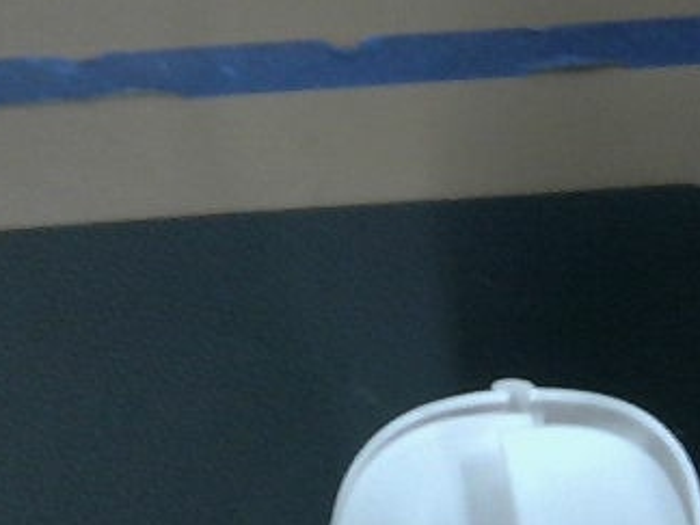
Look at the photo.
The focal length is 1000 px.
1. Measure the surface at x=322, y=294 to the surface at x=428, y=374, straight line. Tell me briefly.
Measured point to point, the surface at x=322, y=294 and the surface at x=428, y=374 are 1.1 inches apart.
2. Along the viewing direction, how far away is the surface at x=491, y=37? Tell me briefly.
In this image, the depth of the surface at x=491, y=37 is roughly 8.1 inches.
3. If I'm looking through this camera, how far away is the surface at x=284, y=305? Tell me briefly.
From the viewpoint of this photo, the surface at x=284, y=305 is 8.2 inches away.
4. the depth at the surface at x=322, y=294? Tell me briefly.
The range from the camera to the surface at x=322, y=294 is 8.2 inches.
